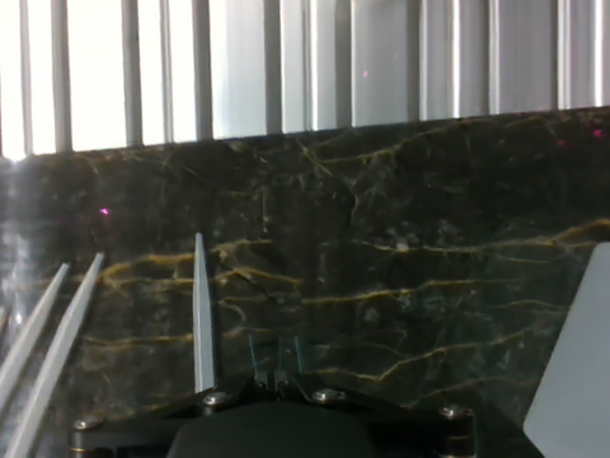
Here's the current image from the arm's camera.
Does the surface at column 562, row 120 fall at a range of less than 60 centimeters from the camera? Yes.
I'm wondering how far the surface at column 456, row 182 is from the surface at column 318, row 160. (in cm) Roughly 7.9 centimeters in a straight line.
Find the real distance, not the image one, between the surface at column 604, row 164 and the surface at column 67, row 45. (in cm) ~31.0 centimeters
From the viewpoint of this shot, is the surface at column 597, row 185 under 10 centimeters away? No.
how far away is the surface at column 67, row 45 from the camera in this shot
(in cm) Depth: 31.9 centimeters.
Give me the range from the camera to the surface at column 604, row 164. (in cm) It's 33.2 centimeters away.
